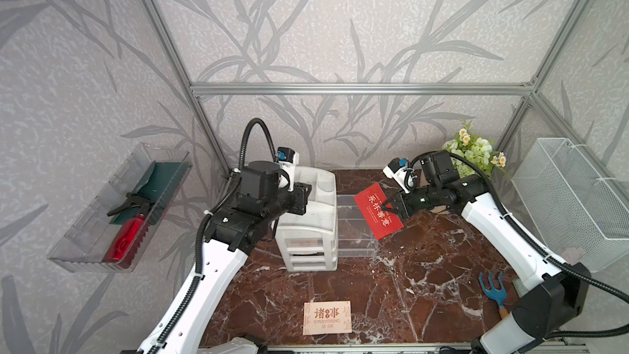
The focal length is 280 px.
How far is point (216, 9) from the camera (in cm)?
79.1
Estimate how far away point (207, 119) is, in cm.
105.2
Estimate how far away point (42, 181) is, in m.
0.518
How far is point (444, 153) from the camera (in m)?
0.616
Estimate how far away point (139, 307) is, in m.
0.765
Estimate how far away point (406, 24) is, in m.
0.830
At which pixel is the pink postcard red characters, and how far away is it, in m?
(320, 317), 0.836 m
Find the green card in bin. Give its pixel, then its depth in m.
(166, 182), 0.694 m
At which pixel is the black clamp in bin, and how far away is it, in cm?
(143, 203), 67.2 cm
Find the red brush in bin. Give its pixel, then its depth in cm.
(126, 245), 59.0 cm
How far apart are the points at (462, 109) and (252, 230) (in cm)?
92.7
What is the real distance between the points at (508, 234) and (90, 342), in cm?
90.4
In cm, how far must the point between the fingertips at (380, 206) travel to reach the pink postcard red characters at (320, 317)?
38.8
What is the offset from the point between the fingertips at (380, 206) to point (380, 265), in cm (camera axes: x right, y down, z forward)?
2.2, 20.9, 17.7
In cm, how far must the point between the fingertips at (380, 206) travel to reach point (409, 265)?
29.5
